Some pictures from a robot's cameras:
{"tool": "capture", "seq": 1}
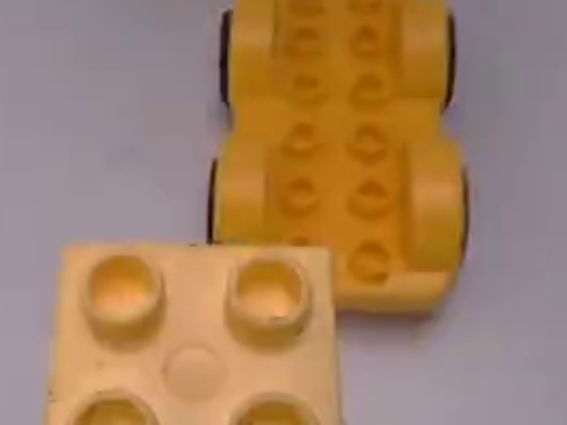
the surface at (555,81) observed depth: 24.0 cm
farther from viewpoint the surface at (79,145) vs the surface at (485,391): The surface at (79,145)
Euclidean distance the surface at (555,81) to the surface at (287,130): 8.5 cm
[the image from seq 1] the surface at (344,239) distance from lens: 19.2 cm
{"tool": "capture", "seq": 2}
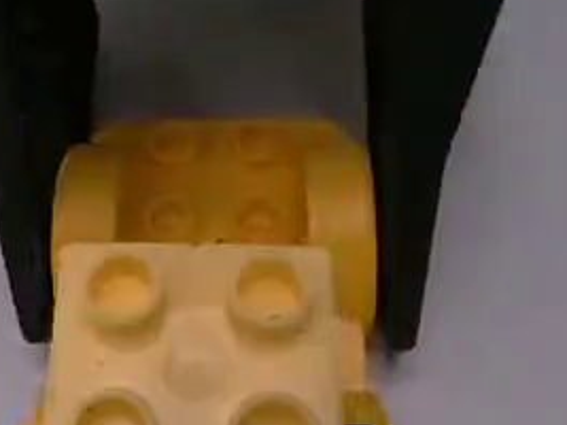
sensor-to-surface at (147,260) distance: 9.5 cm
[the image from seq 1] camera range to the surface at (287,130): 20.4 cm
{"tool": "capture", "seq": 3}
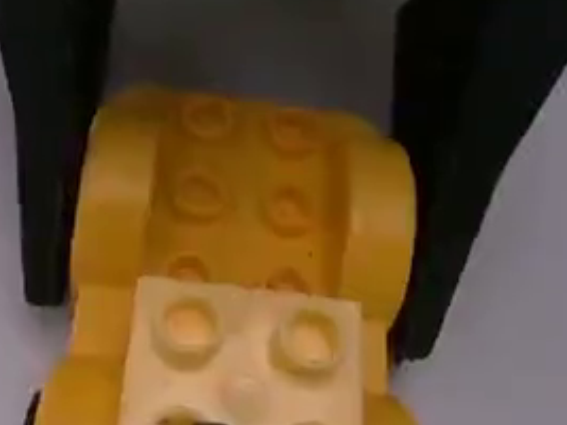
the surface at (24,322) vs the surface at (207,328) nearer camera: The surface at (207,328)
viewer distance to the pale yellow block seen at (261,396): 11.1 cm
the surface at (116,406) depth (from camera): 11.4 cm
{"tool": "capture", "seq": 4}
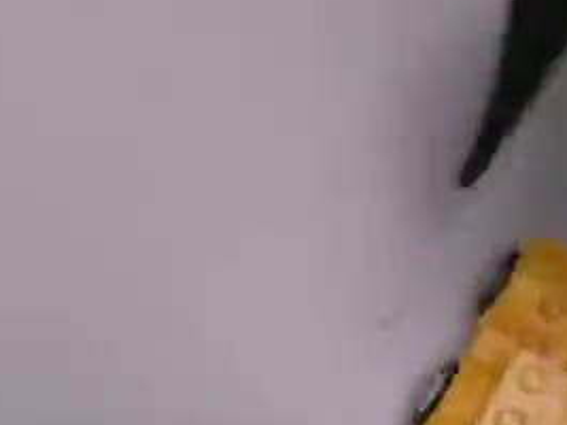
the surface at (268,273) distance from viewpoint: 32.3 cm
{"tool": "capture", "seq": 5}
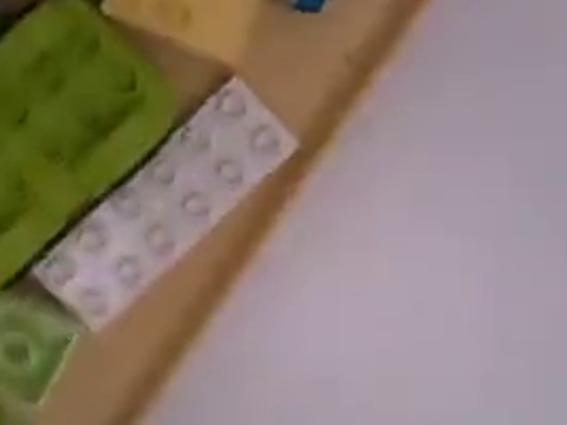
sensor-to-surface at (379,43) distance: 28.3 cm
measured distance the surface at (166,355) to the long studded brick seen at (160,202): 5.9 cm
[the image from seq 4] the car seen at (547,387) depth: 27.9 cm
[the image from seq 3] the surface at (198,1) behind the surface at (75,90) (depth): 6.4 cm
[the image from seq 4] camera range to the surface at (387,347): 31.7 cm
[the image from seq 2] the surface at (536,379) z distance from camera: 16.0 cm
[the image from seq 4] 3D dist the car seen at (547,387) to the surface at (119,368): 14.8 cm
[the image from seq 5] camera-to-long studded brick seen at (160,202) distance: 27.9 cm
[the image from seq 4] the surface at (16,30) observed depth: 34.7 cm
